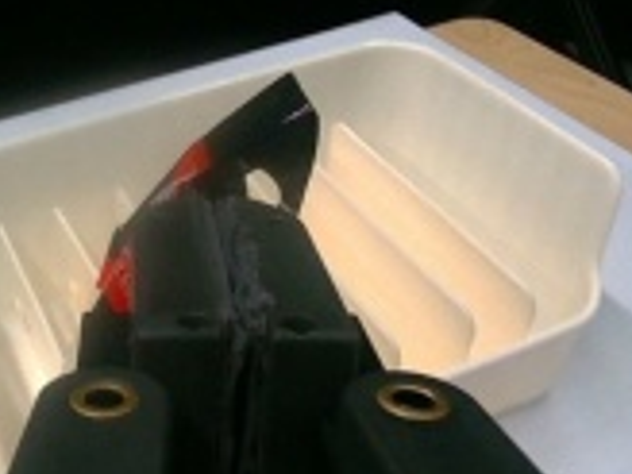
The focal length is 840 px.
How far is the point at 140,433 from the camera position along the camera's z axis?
0.218 feet

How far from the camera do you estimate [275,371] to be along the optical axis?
8.0 centimetres

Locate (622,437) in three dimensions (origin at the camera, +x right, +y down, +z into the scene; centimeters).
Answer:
(10.6, 7.2, 33.2)

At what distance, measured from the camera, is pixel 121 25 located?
1158mm

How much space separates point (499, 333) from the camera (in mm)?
309

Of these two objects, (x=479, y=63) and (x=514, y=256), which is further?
(x=479, y=63)

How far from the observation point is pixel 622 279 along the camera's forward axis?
40.1cm

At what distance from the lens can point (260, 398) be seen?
8.2 cm

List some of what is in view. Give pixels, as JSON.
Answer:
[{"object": "packet", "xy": [183, 179]}, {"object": "tray", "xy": [468, 233]}]

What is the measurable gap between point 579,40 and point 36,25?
917mm

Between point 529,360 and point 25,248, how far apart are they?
0.193m

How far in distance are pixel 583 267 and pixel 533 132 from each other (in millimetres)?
52

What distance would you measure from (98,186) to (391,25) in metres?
0.322

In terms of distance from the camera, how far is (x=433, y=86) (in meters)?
0.370

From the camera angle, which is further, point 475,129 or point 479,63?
point 479,63

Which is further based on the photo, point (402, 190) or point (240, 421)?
point (402, 190)

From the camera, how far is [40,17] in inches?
42.40

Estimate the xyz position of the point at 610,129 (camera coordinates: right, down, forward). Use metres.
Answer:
(0.162, -0.062, 0.524)
